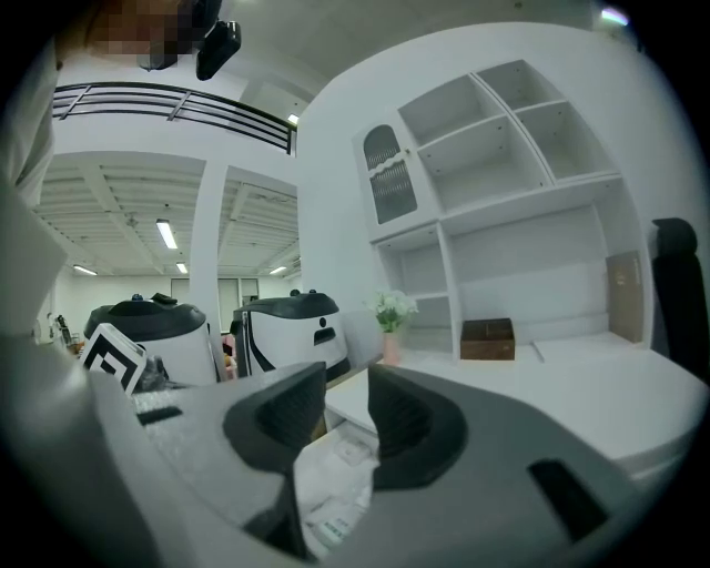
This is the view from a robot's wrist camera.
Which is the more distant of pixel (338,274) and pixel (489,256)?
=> pixel (338,274)
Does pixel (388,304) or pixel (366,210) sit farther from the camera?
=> pixel (366,210)
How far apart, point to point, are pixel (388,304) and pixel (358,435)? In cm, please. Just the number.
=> 42.3
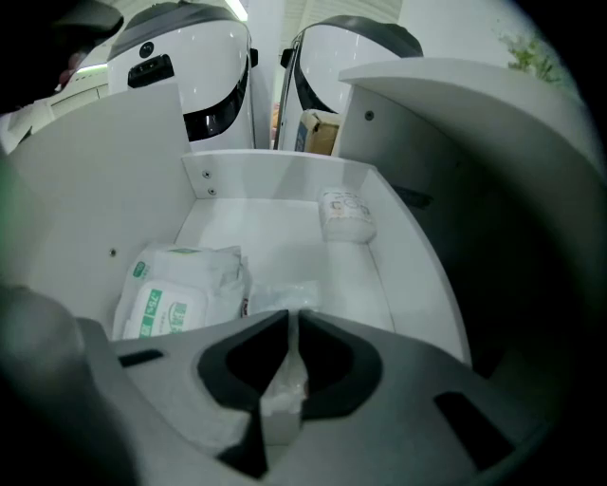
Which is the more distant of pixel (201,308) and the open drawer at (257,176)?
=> open drawer at (257,176)
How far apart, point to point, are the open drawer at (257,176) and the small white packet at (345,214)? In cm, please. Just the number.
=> 13.9
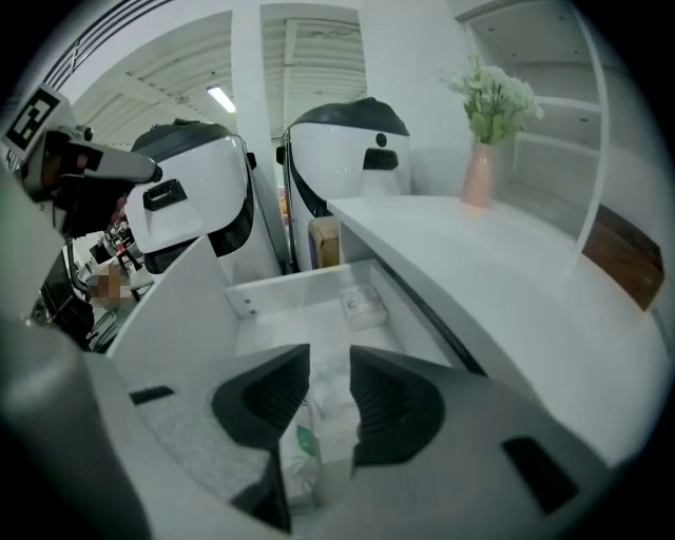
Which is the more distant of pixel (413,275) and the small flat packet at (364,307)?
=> small flat packet at (364,307)
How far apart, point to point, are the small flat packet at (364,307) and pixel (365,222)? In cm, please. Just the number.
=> 15.3
